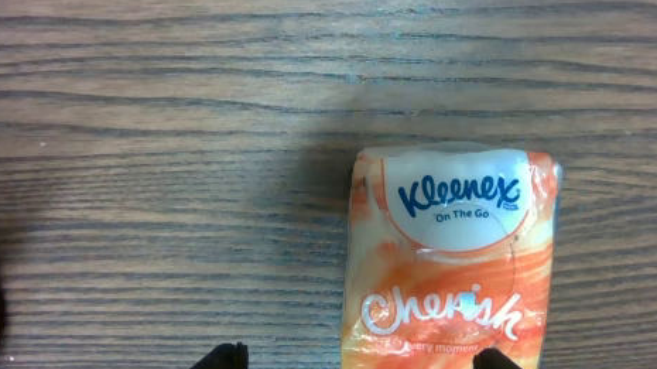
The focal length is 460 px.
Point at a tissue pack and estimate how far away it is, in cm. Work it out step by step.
Pixel: (458, 282)
Opposite edges: (346, 277), (549, 290)
Span in pixels = sqrt((549 - 346)^2 + (290 - 277)^2) = 203 px
Actual span ≈ 5.2 cm
Depth = focal length * actual span / span in pixels = 460 * 5.2 / 203 = 11.8 cm
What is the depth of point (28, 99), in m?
0.137
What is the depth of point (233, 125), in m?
0.138
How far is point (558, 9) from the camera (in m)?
0.132
